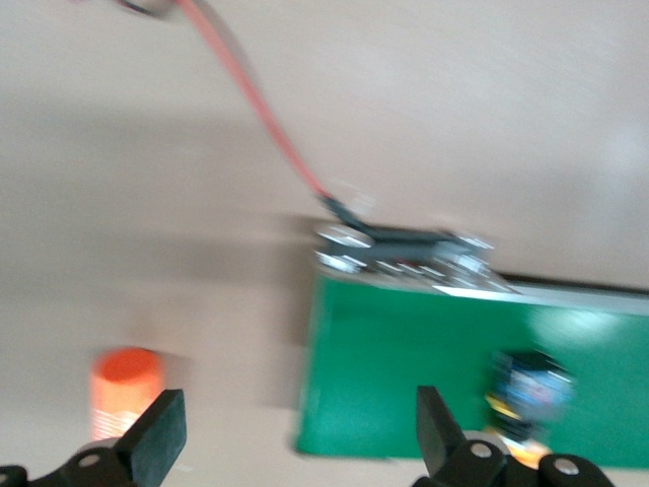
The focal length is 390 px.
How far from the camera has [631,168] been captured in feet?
1.021

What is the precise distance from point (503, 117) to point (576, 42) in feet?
0.221

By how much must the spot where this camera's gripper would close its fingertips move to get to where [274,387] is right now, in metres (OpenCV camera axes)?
(-0.039, 0.065, 0.196)

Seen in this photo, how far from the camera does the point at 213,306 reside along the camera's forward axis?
0.326 m

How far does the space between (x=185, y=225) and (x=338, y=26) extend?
0.584 feet

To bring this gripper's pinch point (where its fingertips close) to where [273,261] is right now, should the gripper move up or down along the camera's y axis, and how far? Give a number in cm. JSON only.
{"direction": "up", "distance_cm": 5.2}

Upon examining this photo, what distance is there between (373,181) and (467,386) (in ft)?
0.549

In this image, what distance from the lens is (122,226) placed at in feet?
0.966

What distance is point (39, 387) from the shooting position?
1.114 ft

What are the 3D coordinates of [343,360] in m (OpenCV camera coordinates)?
(0.011, 0.079, 0.274)

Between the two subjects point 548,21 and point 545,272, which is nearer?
point 548,21

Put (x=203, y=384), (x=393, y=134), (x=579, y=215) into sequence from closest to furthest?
(x=393, y=134) < (x=579, y=215) < (x=203, y=384)

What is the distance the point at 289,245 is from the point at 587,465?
0.793 ft

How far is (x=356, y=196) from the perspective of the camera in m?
0.301

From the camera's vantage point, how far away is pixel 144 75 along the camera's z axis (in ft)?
0.851

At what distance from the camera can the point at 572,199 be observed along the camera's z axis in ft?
1.039

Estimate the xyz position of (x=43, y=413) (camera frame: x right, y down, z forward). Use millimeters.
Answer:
(-255, 148, 349)

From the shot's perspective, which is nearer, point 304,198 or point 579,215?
point 304,198

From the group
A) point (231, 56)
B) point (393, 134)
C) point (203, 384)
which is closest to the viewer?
point (231, 56)

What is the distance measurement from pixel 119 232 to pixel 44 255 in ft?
0.199

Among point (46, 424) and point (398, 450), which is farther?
point (46, 424)

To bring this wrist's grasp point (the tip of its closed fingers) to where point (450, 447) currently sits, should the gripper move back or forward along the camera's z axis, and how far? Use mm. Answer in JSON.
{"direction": "back", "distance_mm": 53}

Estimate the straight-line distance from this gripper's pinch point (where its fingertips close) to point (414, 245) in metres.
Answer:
0.140

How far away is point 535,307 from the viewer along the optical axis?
0.885ft

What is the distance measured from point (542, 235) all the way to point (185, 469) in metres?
0.399

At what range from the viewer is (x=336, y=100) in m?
0.275

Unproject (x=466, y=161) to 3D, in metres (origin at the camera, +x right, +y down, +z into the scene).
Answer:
(0.106, -0.066, 0.298)
